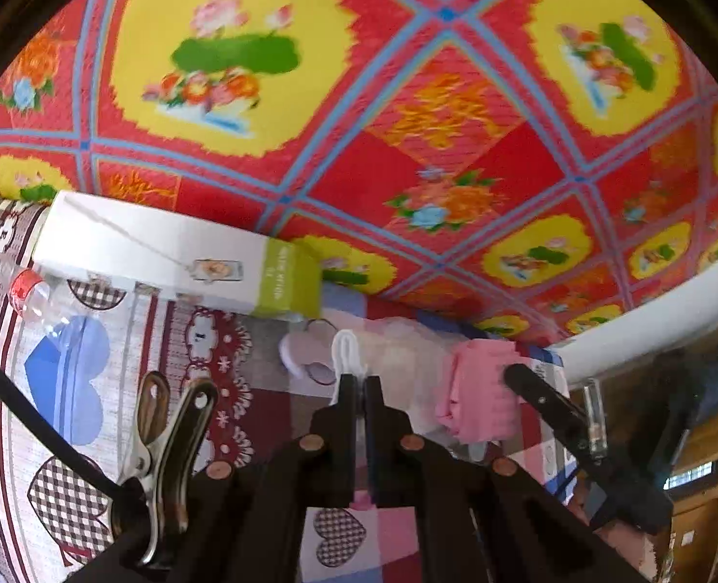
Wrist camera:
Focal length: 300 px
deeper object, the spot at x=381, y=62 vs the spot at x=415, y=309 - the spot at x=415, y=309
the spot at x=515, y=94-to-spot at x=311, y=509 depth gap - 6cm
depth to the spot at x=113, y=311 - 16cm
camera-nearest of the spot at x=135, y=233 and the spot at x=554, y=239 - the spot at x=135, y=233
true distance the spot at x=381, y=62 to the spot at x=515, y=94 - 7cm
